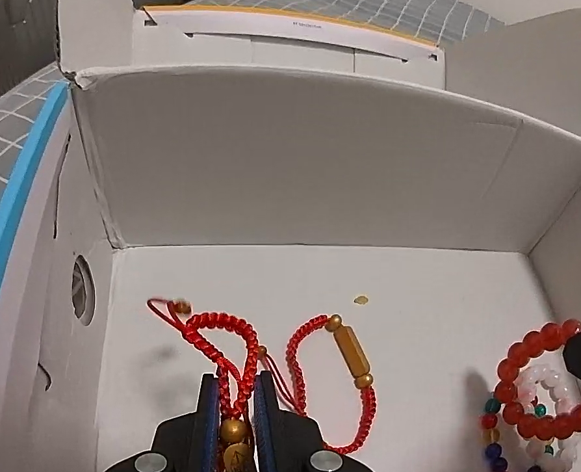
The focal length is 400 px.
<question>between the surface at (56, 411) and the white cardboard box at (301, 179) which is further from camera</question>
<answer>white cardboard box at (301, 179)</answer>
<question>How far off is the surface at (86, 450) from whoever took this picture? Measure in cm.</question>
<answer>14</answer>
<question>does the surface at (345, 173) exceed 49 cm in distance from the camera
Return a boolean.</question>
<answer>False</answer>
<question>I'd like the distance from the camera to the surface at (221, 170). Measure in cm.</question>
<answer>20</answer>
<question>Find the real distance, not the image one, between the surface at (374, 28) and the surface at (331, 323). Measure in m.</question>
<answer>0.35</answer>
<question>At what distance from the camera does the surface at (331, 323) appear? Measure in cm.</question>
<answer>22</answer>
